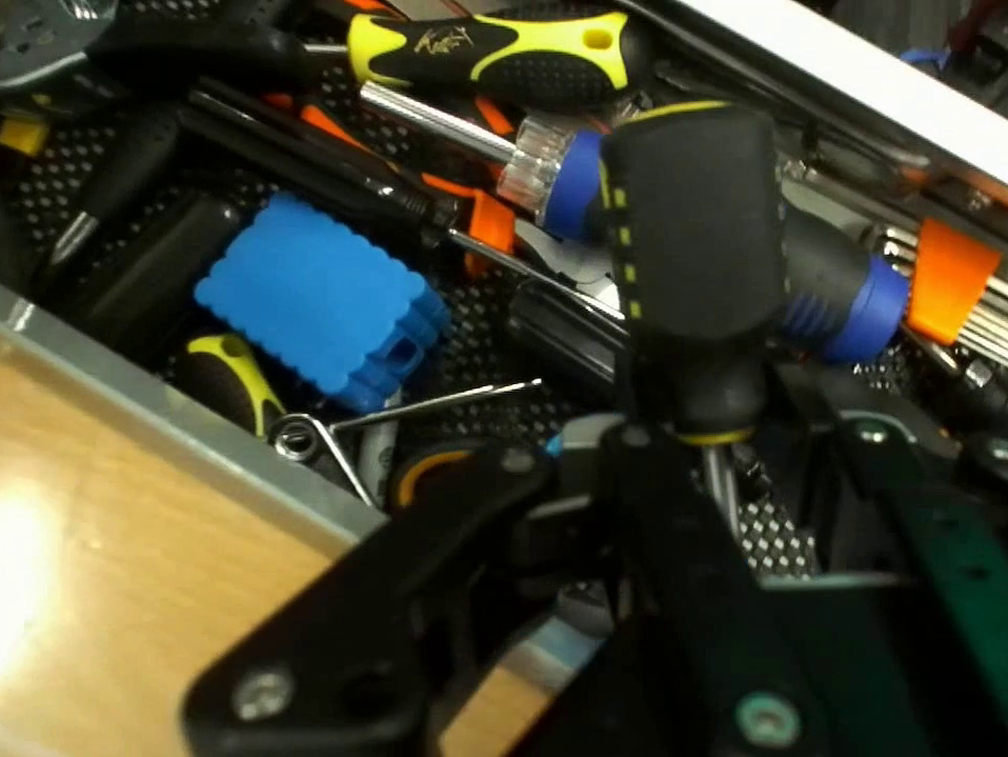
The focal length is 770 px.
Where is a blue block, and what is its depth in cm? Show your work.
Location: (317, 300)
Edges: (236, 235), (416, 368)
Size in the image = √((416 - 236)² + (368 - 235)²) = 224 px
Real size ≈ 8.4 cm
Distance = focal length × real size / size in the image = 770 × 8.4 / 224 = 28.9 cm
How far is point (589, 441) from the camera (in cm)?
13.2
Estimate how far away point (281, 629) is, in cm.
8.5
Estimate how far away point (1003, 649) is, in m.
0.075
